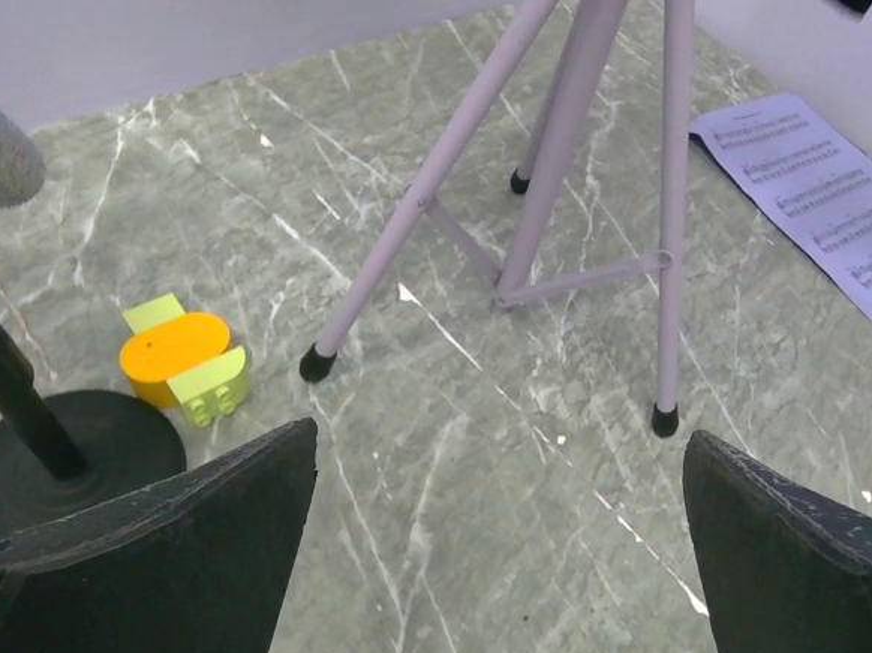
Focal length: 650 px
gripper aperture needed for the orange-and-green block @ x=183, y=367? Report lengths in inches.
That'd be about 2.9 inches.
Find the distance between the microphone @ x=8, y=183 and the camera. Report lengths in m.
Approximately 0.276 metres.
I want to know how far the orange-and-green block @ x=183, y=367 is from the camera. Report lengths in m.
It's 0.386 metres away.
